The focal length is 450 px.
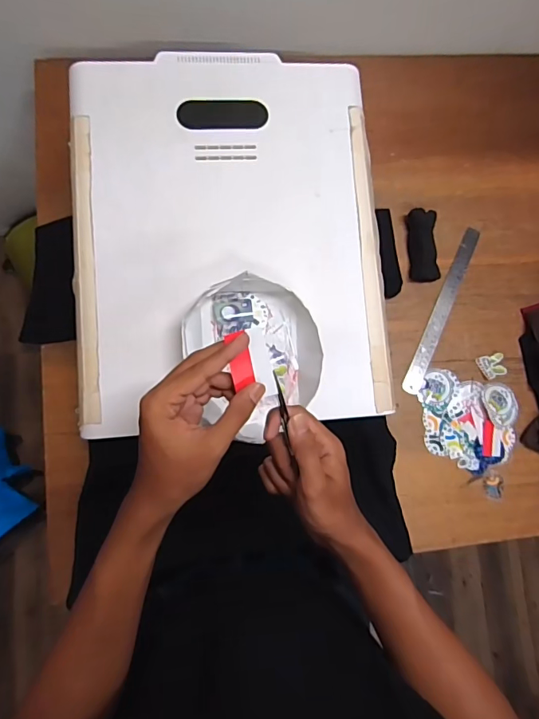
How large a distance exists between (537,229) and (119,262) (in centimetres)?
73.4

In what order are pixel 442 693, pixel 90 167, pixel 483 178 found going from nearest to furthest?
1. pixel 442 693
2. pixel 90 167
3. pixel 483 178

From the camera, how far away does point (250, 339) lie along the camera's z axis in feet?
1.248

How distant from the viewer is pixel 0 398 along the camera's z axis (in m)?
1.485

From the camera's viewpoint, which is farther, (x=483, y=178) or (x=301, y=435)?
(x=483, y=178)

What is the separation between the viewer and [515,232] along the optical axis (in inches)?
32.65

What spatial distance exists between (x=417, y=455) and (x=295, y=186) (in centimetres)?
46.7

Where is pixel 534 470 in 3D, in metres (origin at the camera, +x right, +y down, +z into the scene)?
(0.451, 0.189, 0.773)

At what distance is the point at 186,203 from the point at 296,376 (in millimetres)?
273

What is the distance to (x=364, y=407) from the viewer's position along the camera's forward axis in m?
0.594

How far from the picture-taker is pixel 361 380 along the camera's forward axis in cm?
59.8

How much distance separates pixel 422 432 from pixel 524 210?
0.454m

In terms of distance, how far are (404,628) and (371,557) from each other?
0.066m

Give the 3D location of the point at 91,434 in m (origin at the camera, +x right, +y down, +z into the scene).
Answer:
(-0.217, 0.092, 0.553)

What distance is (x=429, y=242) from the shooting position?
78.8 cm

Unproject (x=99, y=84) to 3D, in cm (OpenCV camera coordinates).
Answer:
(-22.7, -36.8, 60.6)

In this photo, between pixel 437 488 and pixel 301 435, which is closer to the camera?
pixel 301 435

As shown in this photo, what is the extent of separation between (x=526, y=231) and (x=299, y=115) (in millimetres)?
484

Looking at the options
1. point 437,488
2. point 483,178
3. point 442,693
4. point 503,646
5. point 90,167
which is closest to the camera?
point 442,693

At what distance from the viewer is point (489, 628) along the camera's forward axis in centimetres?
150.0

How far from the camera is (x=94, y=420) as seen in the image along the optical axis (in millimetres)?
555

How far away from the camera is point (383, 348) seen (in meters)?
0.604

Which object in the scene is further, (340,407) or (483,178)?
(483,178)
